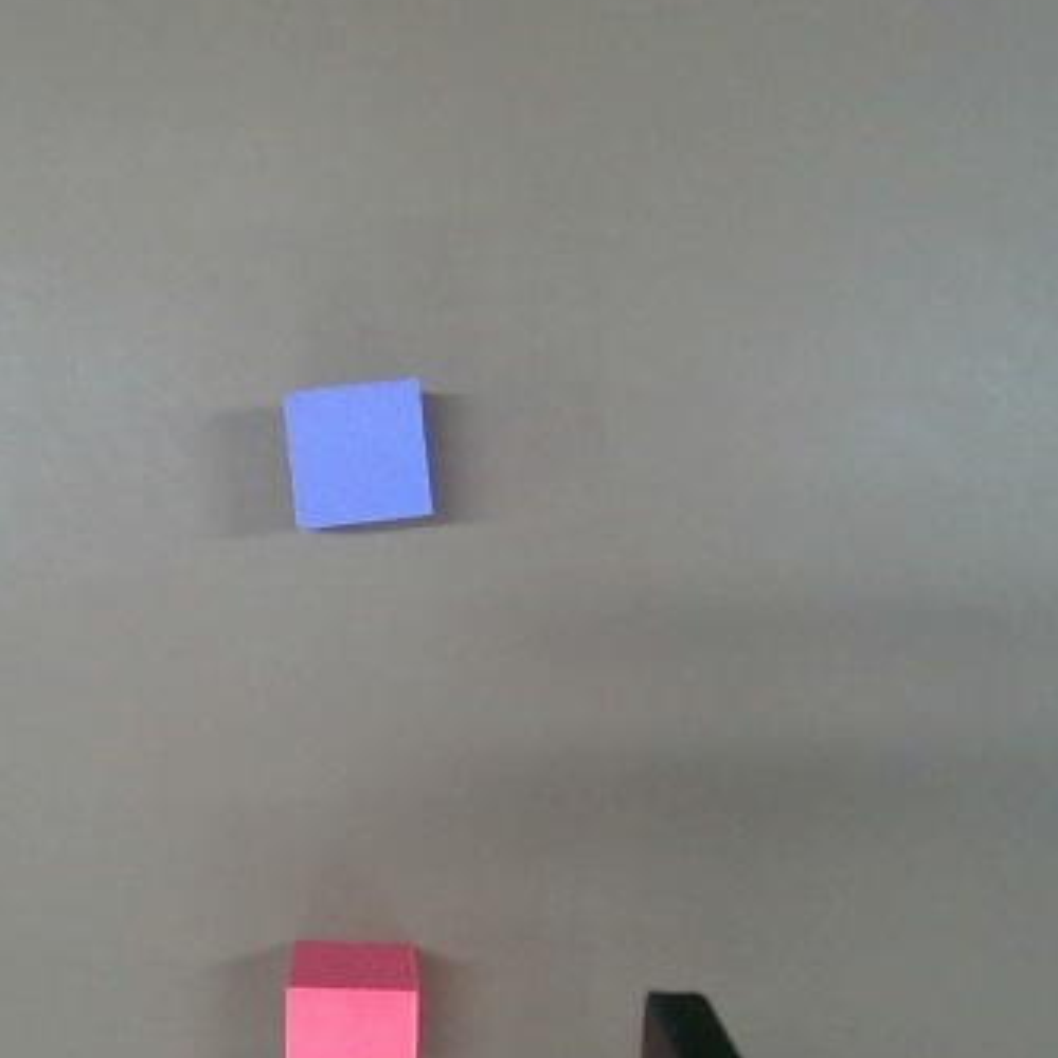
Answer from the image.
| the purple block at (357, 433) aperture needed (inches) | 2.3 |
| dist the purple block at (357, 433) to the pinkish-red block at (351, 1005) (inches) | 10.3 |
